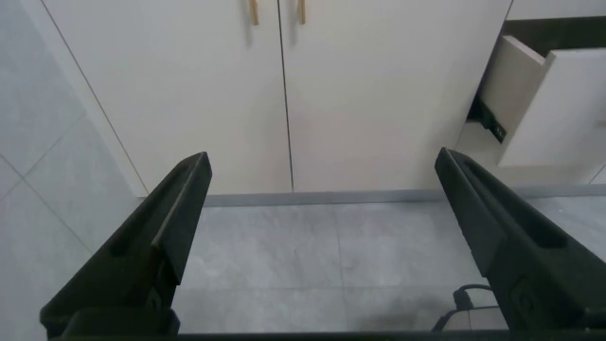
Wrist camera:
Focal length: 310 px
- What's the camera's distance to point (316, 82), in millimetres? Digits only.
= 610
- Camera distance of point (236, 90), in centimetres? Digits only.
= 61.8
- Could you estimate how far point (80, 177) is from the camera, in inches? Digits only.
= 24.4
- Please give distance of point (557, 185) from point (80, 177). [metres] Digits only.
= 1.245
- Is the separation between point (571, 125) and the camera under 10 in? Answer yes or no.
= No
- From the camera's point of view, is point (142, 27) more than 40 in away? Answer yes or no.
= No
